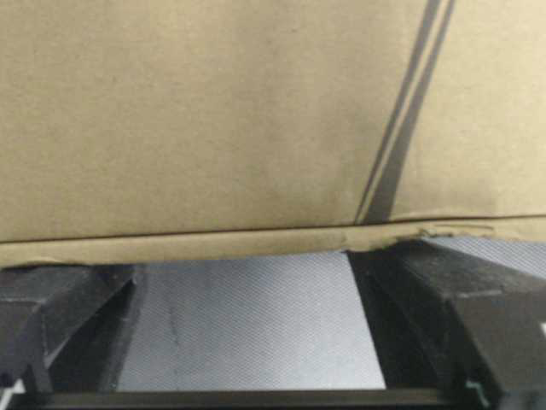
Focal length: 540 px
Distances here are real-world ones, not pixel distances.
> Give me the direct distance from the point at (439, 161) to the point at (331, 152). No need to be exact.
roughly 23 mm
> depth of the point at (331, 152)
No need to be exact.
roughly 107 mm
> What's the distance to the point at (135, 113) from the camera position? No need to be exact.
roughly 91 mm
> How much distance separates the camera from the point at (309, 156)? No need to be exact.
roughly 107 mm
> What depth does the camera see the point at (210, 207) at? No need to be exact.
roughly 104 mm
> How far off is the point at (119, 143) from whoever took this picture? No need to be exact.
roughly 92 mm
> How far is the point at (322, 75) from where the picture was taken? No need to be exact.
roughly 91 mm
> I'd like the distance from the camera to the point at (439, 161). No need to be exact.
roughly 110 mm
